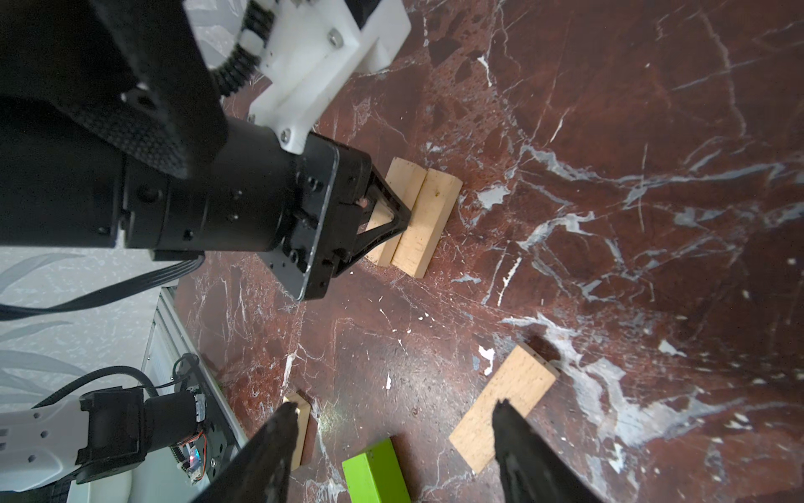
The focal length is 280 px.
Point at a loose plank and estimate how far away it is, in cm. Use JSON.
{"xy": [514, 378], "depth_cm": 16.4}
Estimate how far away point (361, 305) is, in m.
0.261
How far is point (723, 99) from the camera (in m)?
0.135
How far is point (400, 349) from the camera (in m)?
0.231
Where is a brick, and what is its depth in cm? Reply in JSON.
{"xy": [373, 470], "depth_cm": 20.3}
